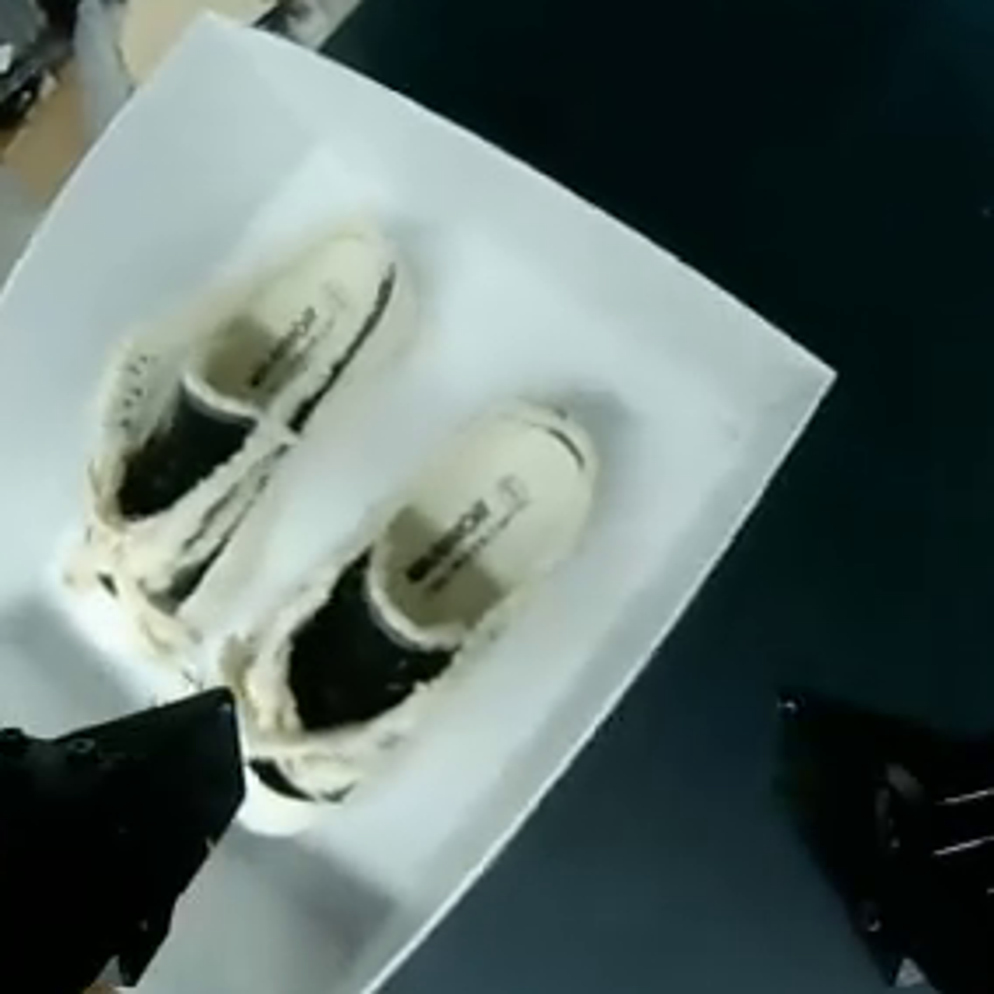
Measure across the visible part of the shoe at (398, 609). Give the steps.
Real size ~ 6.7 cm
Edges: (347, 553), (455, 673)
Size in the image = sqrt((455 - 347)**2 + (673 - 553)**2) = 161 px
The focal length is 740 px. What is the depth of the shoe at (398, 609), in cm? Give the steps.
Depth = focal length * real size / size in the image = 740 * 6.7 / 161 = 30.8 cm
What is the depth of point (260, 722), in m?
0.30
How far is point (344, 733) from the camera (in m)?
0.29
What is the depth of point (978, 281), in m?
0.34
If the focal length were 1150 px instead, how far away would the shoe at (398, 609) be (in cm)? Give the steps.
Depth = focal length * real size / size in the image = 1150 * 6.7 / 161 = 47.9 cm
